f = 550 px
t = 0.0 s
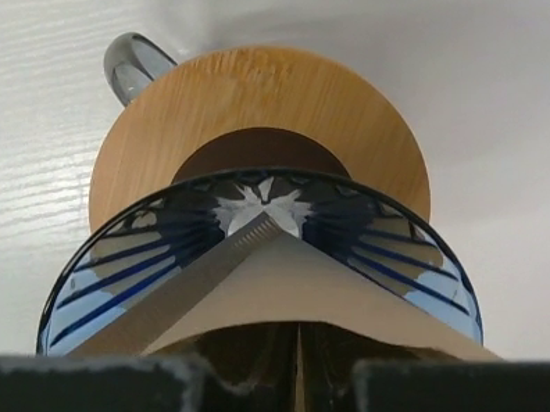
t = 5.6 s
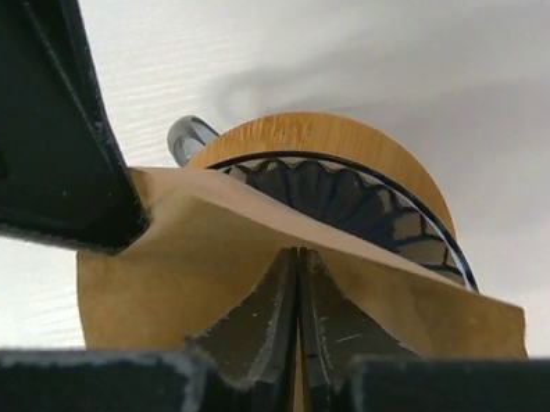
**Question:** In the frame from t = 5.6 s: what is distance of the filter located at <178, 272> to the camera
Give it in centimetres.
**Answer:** 12.6cm

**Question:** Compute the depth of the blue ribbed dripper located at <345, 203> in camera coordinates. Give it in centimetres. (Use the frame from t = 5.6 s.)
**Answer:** 15.9cm

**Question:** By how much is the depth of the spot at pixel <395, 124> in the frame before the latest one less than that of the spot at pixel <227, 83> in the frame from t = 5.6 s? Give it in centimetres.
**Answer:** 12.5cm

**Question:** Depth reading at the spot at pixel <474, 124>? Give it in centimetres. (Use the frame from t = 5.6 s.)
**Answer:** 29.3cm

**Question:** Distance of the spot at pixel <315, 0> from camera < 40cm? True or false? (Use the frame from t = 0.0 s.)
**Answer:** true

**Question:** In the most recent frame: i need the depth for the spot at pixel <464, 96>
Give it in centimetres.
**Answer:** 29.2cm

